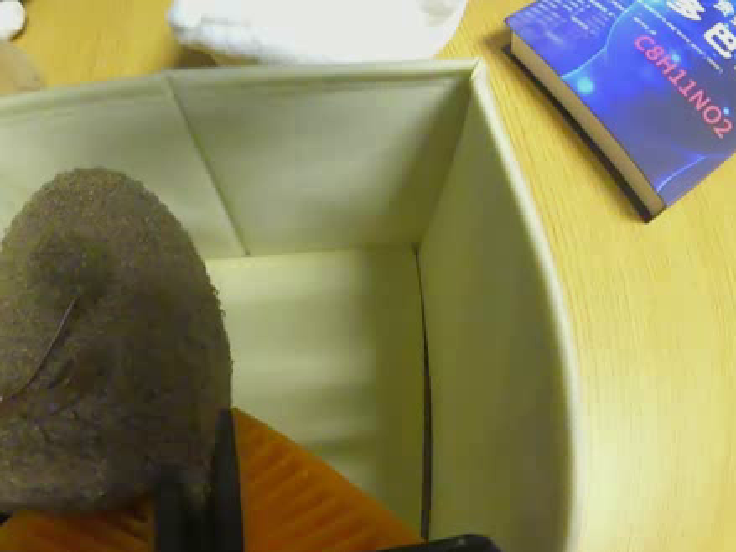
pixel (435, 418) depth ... 0.267 m
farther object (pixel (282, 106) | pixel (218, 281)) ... Pixel (218, 281)
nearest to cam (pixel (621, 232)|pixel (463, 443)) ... Pixel (463, 443)
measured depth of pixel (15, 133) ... 0.178 m
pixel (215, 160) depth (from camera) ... 0.215 m
